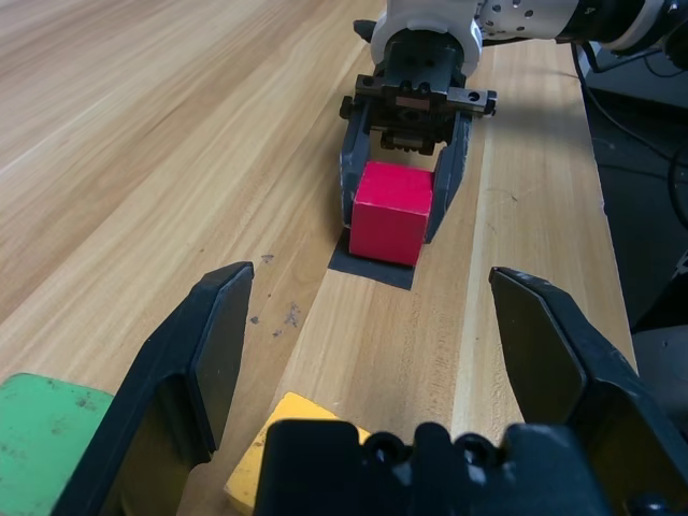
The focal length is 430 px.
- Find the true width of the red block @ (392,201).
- Probably around 1.6 inches.
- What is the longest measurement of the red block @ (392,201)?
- Around 2.2 inches long.
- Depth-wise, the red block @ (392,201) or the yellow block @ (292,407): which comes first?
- The yellow block is closer to the camera.
